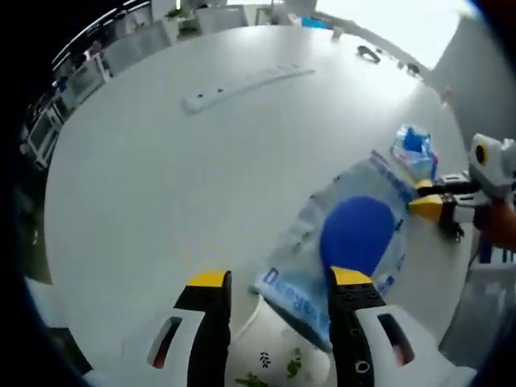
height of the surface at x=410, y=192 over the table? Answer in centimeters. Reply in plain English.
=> Its height is 2.3 cm.
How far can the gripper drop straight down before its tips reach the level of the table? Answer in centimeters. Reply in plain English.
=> The drop is 2.4 cm.
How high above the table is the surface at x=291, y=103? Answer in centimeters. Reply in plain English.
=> Its height is 0.0 cm.
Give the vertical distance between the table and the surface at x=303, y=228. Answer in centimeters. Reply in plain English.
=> It's 1.6 cm up.
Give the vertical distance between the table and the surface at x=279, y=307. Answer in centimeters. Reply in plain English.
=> Its height is 3.1 cm.
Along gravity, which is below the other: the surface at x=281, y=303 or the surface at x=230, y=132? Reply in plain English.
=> It's the surface at x=230, y=132.
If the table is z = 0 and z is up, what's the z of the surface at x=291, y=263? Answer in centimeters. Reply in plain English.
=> Its height is 1.6 cm.
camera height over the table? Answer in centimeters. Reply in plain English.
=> The camera is at 15.8 cm.
